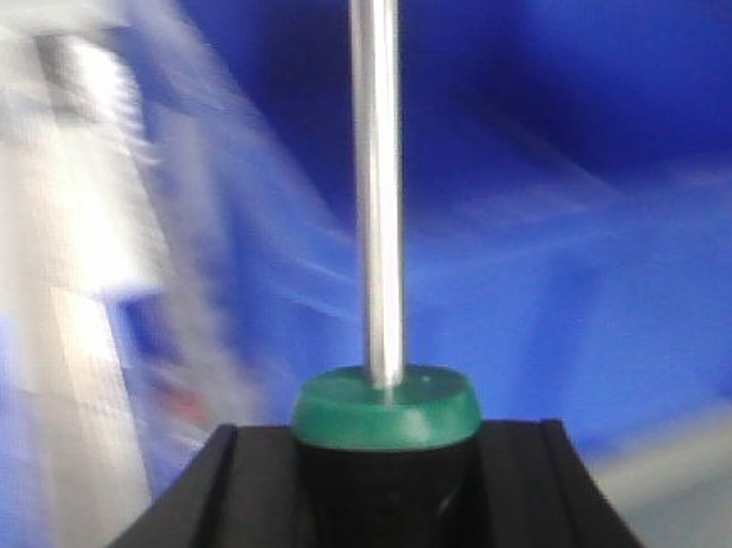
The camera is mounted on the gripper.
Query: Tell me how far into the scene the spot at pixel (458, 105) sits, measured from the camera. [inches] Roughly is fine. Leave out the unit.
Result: 30
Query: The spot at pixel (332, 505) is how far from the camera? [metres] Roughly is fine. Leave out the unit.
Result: 0.10
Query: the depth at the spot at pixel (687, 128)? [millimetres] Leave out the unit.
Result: 541
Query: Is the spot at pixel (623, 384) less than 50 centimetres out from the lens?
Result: Yes
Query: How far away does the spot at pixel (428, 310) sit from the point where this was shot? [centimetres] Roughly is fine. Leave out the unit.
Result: 28
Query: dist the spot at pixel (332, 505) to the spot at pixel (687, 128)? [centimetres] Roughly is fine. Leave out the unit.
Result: 51
